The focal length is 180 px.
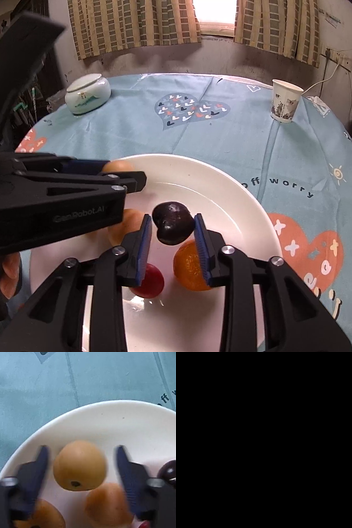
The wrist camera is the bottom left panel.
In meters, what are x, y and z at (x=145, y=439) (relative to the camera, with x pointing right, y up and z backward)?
(0.062, -0.001, -0.184)

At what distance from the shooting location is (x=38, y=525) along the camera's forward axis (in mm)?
115

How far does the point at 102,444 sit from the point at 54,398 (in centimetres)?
7.9

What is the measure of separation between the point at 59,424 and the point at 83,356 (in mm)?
133

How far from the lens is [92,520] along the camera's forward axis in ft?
0.436

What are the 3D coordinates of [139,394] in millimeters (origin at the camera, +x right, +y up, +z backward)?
(70, 58, -221)

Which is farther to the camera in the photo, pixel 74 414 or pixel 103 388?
pixel 103 388

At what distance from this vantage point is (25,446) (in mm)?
137

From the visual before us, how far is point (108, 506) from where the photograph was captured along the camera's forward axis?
0.131 meters

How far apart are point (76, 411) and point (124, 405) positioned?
0.161ft

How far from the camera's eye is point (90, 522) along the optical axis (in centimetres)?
13.7

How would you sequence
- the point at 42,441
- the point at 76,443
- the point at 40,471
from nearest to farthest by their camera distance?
the point at 40,471, the point at 76,443, the point at 42,441

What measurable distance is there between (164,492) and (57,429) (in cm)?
10.4

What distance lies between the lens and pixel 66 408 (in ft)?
0.637

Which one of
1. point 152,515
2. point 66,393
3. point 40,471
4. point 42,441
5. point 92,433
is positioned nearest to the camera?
point 152,515

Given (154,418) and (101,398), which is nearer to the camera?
(154,418)

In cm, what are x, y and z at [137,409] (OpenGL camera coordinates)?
(5.1, 3.0, -17.3)

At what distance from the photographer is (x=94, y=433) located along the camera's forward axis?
16.8cm

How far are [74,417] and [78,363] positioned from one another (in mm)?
107

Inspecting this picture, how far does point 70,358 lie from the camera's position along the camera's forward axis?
22.5 cm

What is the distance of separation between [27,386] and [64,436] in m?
0.090

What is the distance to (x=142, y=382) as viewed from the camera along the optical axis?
9.05 inches

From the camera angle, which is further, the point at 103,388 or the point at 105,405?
the point at 103,388
